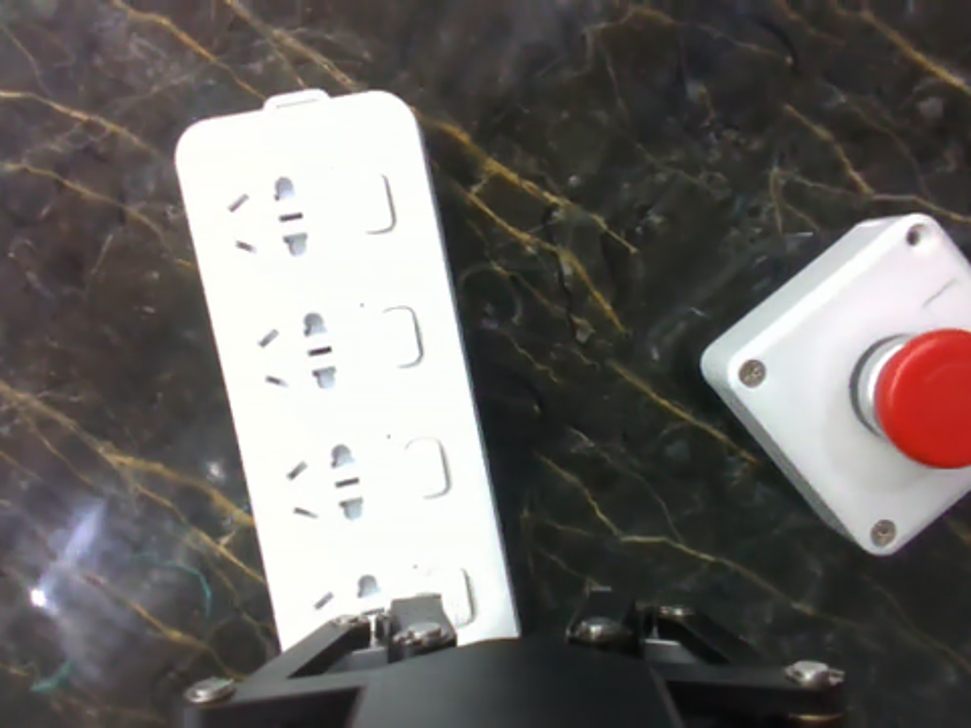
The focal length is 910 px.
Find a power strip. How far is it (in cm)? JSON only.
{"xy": [304, 170], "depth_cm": 27.6}
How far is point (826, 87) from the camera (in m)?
0.31
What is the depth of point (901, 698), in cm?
32.9
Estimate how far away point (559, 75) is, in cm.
30.7
